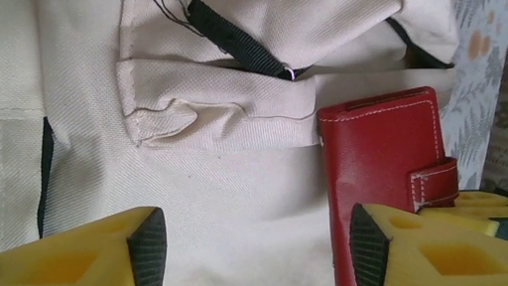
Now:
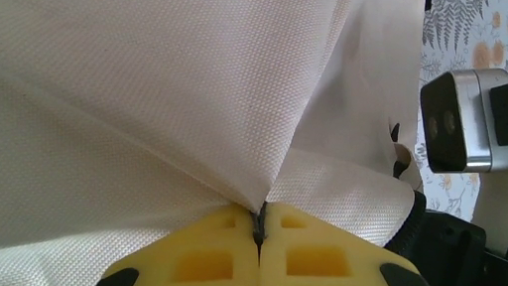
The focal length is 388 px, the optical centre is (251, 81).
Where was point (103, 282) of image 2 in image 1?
on the gripper
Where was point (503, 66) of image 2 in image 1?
[487, 57]
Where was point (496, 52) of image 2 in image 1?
[485, 43]
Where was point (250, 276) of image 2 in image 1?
on the gripper
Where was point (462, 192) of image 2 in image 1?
hidden
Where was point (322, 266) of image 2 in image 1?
on the gripper
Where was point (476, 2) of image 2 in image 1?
out of view
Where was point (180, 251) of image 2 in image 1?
on the gripper
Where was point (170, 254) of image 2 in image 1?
on the gripper
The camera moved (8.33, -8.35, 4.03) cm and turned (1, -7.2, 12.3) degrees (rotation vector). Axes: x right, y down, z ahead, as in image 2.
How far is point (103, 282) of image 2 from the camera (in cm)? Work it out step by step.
In image 1: it moves with the camera, so can't triangulate
Depth by eye ≈ 6.0 cm
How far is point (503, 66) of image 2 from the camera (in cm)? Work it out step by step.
In image 1: (487, 57)
Lens distortion: small
With the camera's turn undone = (487, 57) rotated by (-1, 7.2, -12.3) degrees = (548, 2)
Disparity in y = 2 − 66 = -64 px
Pixels from centre = 2 − 81 = -79 px
Depth = (focal length × move down − pixels from centre × move ahead) / disparity = (388 × (-8.35) − (-79) × 4.03) / (-64) = (-3239.8 − (-318.37)) / (-64) = -2921.43 / (-64) = 45.6 cm
